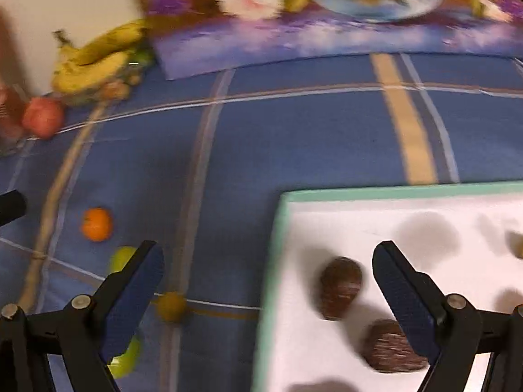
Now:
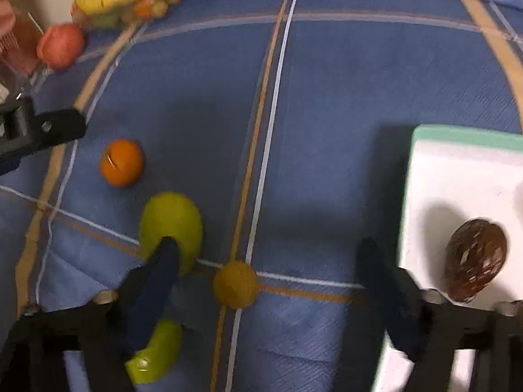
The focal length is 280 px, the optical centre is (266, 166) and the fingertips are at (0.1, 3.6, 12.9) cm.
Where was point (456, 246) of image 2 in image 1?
[316, 279]
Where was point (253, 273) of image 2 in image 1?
[185, 300]
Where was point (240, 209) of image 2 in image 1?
[180, 255]
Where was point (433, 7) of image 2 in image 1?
[339, 75]
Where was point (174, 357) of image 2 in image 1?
[134, 360]
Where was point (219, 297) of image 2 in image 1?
[163, 318]
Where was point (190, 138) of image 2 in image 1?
[145, 204]
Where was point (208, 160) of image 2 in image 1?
[158, 220]
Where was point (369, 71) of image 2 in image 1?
[277, 141]
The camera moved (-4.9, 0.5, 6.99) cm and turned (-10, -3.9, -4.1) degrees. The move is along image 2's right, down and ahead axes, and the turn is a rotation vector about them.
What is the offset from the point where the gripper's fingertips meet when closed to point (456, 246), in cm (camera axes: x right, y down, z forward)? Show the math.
In image 1: (316, 279)
Lens distortion: too large to triangulate
Depth by eye ≈ 11.1 cm
Right of the camera ≈ 9.4 cm
Down from the camera ≈ 3.9 cm
Offset = (right, down, depth) - fingertips = (9.4, 3.9, 11.1) - (0.1, 3.6, 12.9) = (9.3, 0.3, -1.8) cm
Between the fingers? no
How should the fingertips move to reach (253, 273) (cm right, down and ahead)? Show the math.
In image 1: (185, 300)
Lens distortion: too large to triangulate
Depth by eye ≈ 14.2 cm
Right of the camera ≈ -0.7 cm
Down from the camera ≈ 5.7 cm
Offset = (right, down, depth) - fingertips = (-0.7, 5.7, 14.2) - (0.1, 3.6, 12.9) = (-0.8, 2.1, 1.3) cm
Between the fingers? no
